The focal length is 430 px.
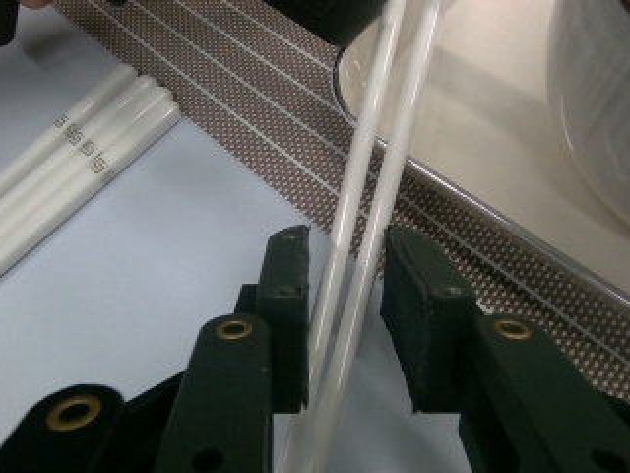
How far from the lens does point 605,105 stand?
0.081 m

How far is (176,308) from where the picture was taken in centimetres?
12.7

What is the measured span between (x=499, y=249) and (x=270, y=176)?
0.246 feet

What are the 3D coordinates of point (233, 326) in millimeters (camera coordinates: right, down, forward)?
(-13, 15, 70)

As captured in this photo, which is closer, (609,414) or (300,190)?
(609,414)

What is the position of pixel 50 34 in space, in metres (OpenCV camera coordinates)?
(-0.116, -0.088, 0.185)

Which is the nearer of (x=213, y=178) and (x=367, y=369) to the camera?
(x=367, y=369)

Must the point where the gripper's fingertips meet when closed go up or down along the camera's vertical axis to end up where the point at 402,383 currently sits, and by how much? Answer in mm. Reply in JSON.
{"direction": "down", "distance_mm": 32}

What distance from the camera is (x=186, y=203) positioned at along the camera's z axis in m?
0.142

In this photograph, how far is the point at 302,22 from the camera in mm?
123

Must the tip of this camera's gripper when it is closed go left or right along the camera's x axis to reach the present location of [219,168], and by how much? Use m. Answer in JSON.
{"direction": "left", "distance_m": 0.041}

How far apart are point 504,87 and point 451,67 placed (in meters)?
0.020

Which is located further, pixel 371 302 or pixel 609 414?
pixel 371 302

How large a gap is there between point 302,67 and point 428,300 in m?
0.120

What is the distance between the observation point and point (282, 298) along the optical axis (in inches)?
2.88

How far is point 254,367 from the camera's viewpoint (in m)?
0.061

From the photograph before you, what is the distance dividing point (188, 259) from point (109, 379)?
40mm

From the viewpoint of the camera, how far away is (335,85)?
0.133m

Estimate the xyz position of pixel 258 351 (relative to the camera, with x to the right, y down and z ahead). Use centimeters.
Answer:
(-0.8, 1.7, 6.4)

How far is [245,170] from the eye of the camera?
0.145 m

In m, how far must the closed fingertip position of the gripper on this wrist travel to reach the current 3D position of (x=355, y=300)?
0.021

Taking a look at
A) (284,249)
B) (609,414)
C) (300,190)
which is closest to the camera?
(609,414)

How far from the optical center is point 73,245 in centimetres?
13.9

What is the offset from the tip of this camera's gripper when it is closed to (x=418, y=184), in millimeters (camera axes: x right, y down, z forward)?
(25, -23, 24)

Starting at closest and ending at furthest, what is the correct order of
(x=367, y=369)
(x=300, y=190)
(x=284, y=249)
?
(x=284, y=249), (x=367, y=369), (x=300, y=190)

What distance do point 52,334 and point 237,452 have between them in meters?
0.107

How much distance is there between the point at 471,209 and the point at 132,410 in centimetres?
9.3
